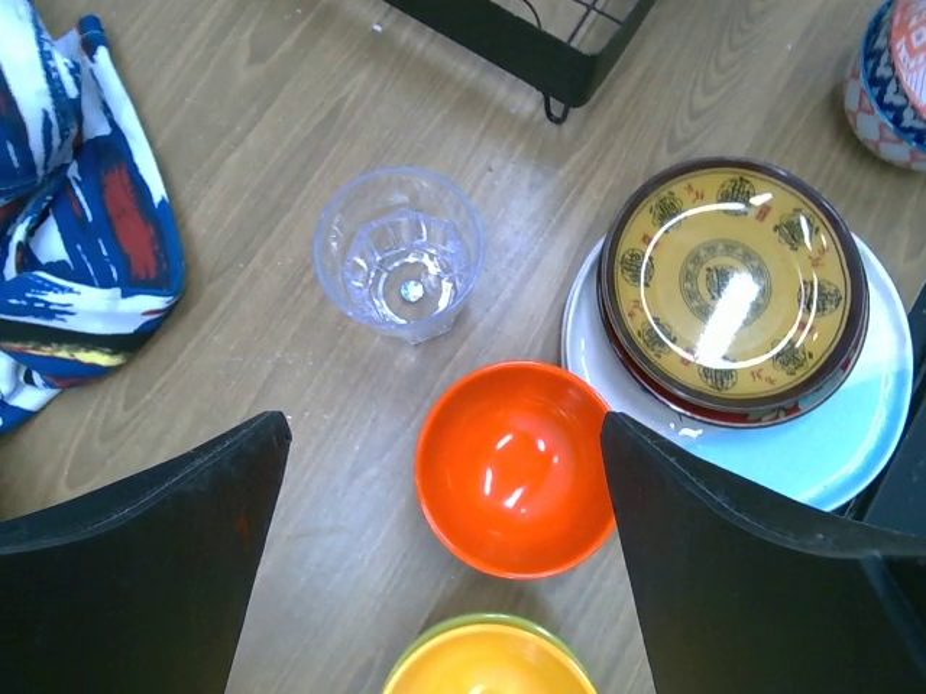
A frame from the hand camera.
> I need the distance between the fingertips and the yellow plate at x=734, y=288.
~10.1 inches
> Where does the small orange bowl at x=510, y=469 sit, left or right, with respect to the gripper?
right
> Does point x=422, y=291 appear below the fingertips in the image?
no
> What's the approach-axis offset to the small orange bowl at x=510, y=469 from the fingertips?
~2.9 inches
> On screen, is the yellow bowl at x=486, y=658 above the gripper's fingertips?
no
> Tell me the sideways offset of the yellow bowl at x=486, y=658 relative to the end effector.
0.6 inches to the right
